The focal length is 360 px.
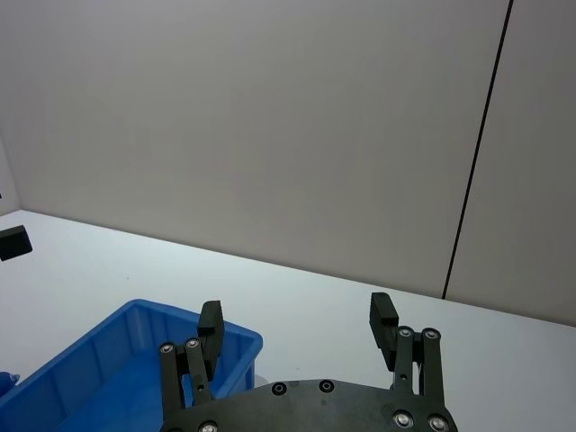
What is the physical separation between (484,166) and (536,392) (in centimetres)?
28.4

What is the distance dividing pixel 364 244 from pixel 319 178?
13.3cm

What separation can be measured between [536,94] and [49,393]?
630 millimetres

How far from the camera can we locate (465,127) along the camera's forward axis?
0.47m

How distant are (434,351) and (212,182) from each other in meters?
0.56

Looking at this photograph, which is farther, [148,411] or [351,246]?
[351,246]

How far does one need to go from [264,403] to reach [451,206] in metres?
0.49

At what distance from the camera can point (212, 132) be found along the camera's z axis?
0.61 meters

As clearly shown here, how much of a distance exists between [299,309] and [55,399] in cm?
31.4

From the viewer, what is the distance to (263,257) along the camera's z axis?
2.198 feet

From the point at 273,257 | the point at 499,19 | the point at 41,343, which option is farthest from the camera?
the point at 273,257

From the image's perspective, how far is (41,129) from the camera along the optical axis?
74.9cm

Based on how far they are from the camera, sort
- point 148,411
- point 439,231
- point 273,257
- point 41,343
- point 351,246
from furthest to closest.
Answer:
point 273,257
point 351,246
point 439,231
point 41,343
point 148,411

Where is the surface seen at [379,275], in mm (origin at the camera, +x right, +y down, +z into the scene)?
(158, 101, 600)

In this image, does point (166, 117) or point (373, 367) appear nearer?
point (373, 367)

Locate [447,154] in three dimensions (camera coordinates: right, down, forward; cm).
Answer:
(22.6, -8.7, 49.5)

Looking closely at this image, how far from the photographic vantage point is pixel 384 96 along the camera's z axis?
0.50 meters

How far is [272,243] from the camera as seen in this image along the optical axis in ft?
2.14

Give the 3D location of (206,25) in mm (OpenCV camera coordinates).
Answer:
(-125, -298, 549)

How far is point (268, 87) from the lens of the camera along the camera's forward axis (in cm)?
55.0

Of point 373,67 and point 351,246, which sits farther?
point 351,246

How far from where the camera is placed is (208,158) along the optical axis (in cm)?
63.3

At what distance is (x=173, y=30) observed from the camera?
57.1 cm
